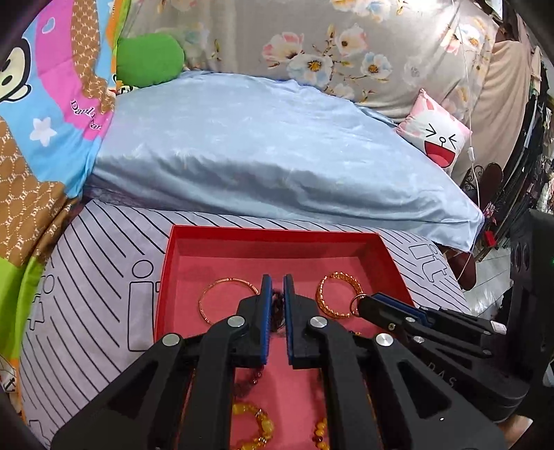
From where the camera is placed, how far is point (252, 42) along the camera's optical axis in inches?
27.53

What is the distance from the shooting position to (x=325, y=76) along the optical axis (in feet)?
2.846

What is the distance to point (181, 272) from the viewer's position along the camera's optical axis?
20.4cm

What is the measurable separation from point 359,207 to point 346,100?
0.857 m

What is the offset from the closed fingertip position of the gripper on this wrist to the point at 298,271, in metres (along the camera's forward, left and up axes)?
(0.111, -0.025, -0.019)

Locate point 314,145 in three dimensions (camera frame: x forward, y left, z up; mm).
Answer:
(431, -81, 170)

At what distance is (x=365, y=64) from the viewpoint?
778 mm

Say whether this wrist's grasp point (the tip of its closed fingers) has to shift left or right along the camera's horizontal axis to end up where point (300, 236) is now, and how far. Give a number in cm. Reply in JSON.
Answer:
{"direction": "right", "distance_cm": 2.5}

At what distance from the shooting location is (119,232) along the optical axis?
8.54 inches

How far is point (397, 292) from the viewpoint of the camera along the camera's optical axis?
0.205 metres

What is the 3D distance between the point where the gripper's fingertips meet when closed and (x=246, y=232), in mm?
88

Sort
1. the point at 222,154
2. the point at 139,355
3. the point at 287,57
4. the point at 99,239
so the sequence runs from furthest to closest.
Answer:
the point at 287,57
the point at 222,154
the point at 99,239
the point at 139,355

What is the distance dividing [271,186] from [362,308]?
25.2cm

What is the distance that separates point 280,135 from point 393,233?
30.2 centimetres

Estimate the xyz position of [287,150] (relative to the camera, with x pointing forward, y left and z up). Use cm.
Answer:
(38.2, -2.0, 13.9)

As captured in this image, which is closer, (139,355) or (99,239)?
(139,355)

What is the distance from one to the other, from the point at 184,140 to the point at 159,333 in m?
0.311

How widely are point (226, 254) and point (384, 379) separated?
0.201 metres

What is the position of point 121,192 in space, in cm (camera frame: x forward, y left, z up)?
(30.0, 27.6, 5.7)

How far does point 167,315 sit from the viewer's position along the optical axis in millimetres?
152

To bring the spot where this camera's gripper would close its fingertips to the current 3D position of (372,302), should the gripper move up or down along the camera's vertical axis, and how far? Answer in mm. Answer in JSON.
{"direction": "down", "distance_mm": 25}

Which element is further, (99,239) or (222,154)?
(222,154)

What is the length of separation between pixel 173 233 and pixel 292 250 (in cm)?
13.0

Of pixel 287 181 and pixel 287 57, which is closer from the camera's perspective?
pixel 287 181

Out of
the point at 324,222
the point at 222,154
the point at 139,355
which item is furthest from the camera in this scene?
the point at 324,222

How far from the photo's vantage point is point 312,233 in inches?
8.92

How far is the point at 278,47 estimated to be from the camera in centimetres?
73.2
